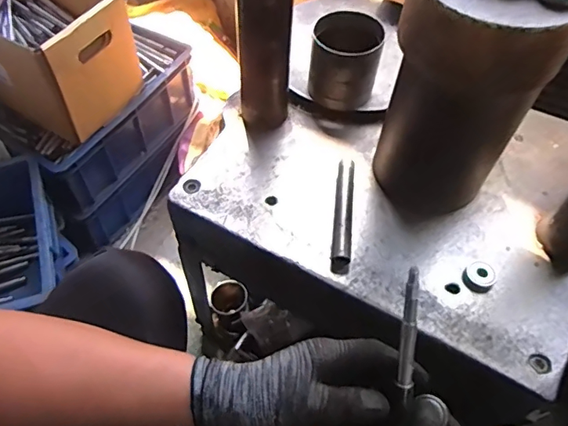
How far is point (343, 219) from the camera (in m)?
0.553
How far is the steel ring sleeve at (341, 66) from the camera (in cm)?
64.2
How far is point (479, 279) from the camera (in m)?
0.515
